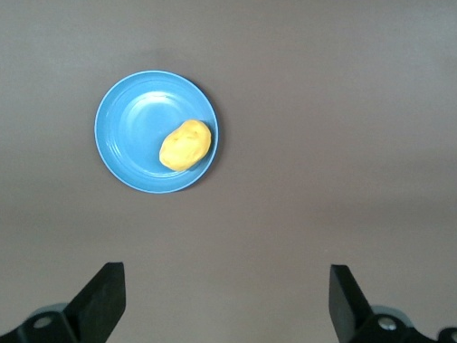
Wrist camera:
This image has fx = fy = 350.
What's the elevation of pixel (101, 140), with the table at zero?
1.8 cm

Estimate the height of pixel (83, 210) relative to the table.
0.0 cm

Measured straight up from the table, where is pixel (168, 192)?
2.3 cm

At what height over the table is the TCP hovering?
42.9 cm

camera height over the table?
58.2 cm

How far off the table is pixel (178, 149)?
5.4 cm

